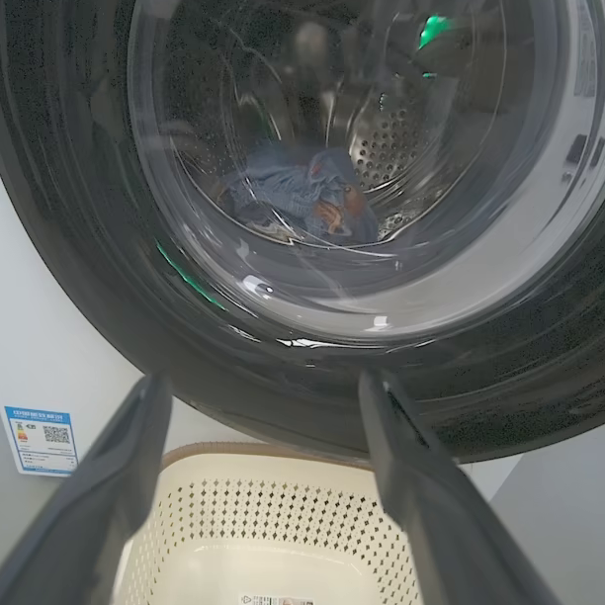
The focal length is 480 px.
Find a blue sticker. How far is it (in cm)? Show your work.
Pixel: (43, 439)
Edge pixels: (11, 439), (75, 444)
Span in pixels = √((75 − 11)² + (444 − 439)²) = 64 px
Real span ≈ 6.4 cm
Depth = focal length × real span / span in pixels = 480 × 6.4 / 64 = 48.0 cm
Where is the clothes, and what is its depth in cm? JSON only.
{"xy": [305, 187], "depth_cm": 43.3}
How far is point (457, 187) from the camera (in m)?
0.393
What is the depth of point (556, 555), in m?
0.544
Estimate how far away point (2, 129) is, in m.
0.279
